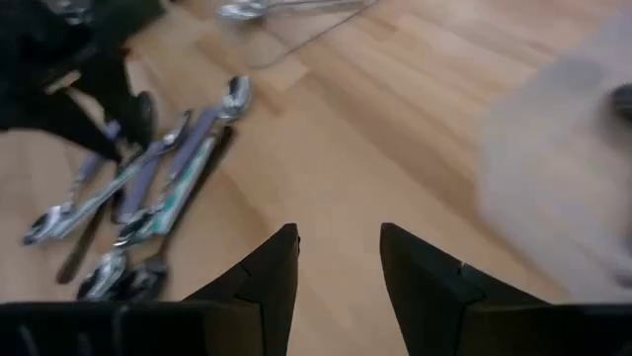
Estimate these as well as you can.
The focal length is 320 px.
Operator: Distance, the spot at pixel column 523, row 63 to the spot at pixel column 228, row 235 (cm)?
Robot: 29.5
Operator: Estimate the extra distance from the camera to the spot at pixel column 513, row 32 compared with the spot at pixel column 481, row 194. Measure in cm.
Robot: 6.5
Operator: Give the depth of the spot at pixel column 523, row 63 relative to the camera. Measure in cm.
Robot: 27.6
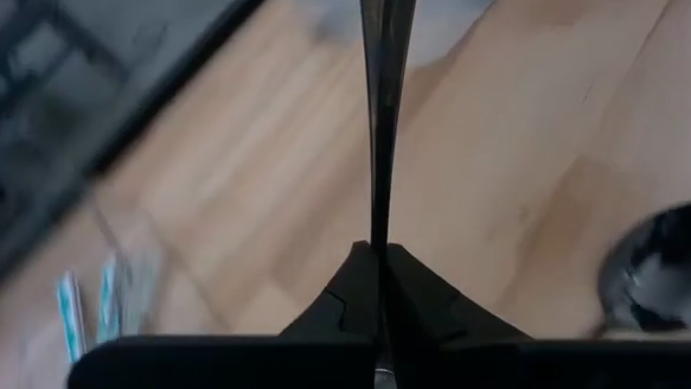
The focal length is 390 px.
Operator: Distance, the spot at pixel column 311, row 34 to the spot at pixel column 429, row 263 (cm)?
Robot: 26.7
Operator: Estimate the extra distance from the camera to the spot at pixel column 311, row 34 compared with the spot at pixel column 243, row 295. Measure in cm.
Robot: 12.6
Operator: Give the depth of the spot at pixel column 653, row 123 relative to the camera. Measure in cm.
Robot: 22.0
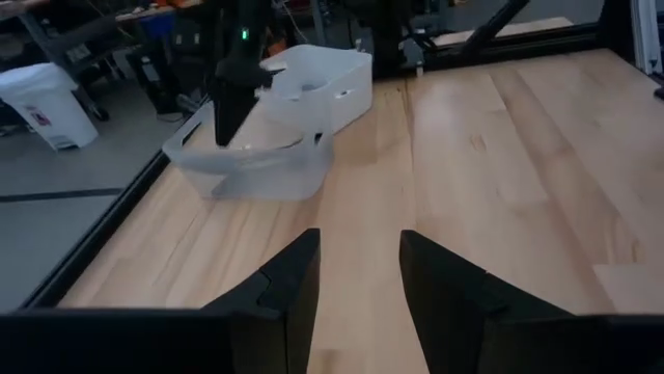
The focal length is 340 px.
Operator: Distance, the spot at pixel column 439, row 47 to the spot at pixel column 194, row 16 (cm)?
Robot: 44.5
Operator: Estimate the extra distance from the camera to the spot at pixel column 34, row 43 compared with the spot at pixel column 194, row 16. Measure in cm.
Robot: 247.2
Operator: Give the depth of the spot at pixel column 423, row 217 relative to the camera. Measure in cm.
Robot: 34.5
